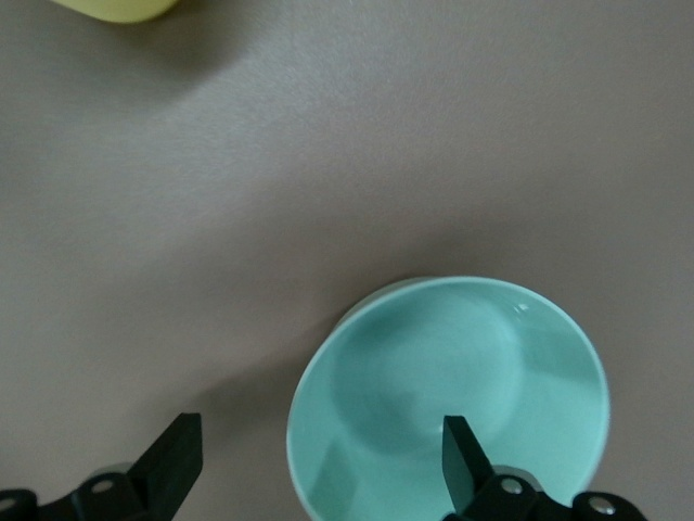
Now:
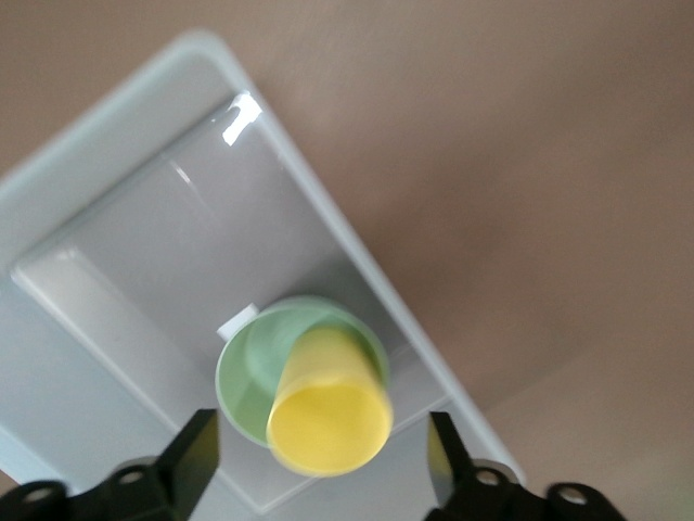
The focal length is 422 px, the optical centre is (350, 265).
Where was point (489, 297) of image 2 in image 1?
[100, 432]
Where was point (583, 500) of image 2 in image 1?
on the gripper
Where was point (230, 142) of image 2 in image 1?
out of view
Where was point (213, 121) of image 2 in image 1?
out of view
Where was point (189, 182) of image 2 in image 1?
out of view
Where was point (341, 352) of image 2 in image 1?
out of view
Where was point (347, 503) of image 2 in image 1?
out of view
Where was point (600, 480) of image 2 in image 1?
out of view
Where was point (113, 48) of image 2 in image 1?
out of view
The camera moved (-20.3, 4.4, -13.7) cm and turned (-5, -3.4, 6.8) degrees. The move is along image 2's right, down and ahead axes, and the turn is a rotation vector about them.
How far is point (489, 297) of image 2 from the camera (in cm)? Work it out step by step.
Same point in image 1: (100, 432)
Lens distortion: small
With the camera's turn undone = (100, 432) rotated by (5, 3.4, -6.8) degrees = (158, 411)
Shift in x = 158 - 489 = -331 px
Pixels from centre = 158 - 350 = -192 px
Depth = (focal length * move right - pixels from centre * move ahead) / shift = (422 * (-20.3) - (-192) * (-13.7)) / (-331) = (-8566.6 - 2630.4) / (-331) = -11197 / (-331) = 33.8 cm
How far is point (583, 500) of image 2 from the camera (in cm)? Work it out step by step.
Same point in image 1: it moves with the camera, so can't triangulate
Depth by eye ~ 9.6 cm
